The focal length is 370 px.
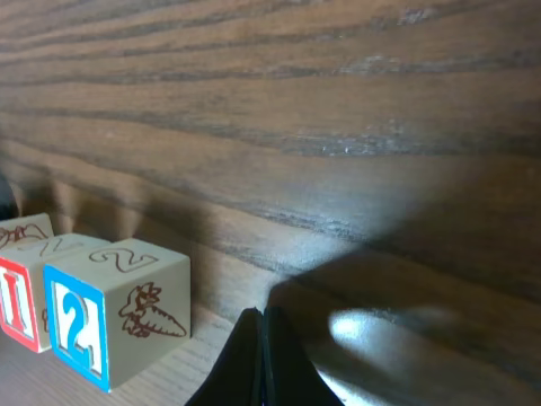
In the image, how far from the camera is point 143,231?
0.12 metres

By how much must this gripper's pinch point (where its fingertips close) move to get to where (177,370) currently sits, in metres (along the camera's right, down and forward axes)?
(-0.028, 0.022, 0.028)

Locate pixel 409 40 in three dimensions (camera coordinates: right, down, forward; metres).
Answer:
(0.026, -0.030, 0.068)

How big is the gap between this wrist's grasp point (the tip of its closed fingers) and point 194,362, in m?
0.04

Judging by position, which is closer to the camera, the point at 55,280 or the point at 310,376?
the point at 310,376

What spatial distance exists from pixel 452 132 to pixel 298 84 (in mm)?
33

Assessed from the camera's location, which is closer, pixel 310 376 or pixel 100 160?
pixel 310 376

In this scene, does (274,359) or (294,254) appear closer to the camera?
(274,359)

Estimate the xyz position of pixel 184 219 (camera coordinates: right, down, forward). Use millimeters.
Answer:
(-26, 5, 108)

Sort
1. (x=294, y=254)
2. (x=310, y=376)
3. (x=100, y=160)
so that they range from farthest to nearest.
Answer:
(x=100, y=160) → (x=294, y=254) → (x=310, y=376)

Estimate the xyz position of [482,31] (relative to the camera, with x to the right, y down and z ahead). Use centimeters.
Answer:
(3.6, -2.9, 6.2)

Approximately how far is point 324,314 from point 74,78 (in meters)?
0.12

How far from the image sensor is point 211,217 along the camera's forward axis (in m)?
0.10

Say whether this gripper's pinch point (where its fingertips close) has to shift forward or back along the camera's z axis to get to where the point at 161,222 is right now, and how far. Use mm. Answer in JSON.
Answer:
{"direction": "forward", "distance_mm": 19}

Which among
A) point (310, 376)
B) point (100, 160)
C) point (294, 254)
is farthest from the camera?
point (100, 160)

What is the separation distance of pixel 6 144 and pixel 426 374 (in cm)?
19.1

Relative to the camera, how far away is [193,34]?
0.311 ft

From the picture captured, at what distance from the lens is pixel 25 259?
0.370ft

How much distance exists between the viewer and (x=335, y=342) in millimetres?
87

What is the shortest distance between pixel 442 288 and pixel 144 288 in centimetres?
7.2

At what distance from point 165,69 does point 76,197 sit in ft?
0.23

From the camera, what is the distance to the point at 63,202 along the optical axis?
0.477 ft

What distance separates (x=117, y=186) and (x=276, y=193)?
0.06m

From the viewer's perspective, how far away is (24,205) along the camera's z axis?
16.6 centimetres

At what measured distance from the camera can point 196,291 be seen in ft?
0.36

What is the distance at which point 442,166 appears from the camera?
0.225ft

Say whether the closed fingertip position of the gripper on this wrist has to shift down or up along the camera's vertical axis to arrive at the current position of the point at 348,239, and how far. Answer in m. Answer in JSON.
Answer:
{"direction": "up", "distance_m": 0.026}
